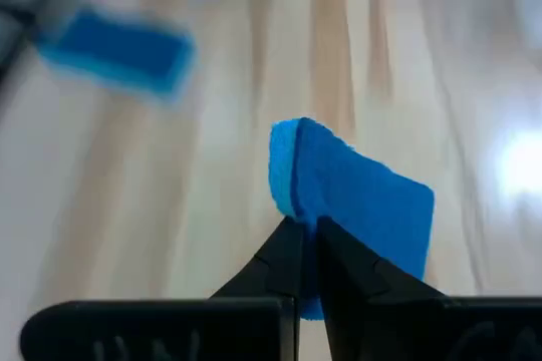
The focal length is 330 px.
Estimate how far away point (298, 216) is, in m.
0.100
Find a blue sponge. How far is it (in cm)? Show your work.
Position in the image: (128, 51)
Edge pixels: (59, 35), (185, 68)
Span in pixels = √((185 − 59)² + (68 − 35)²) = 130 px
Actual span ≈ 10.5 cm
Depth = focal length × actual span / span in pixels = 330 × 10.5 / 130 = 26.7 cm
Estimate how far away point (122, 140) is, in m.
0.239
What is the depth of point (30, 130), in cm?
23.0
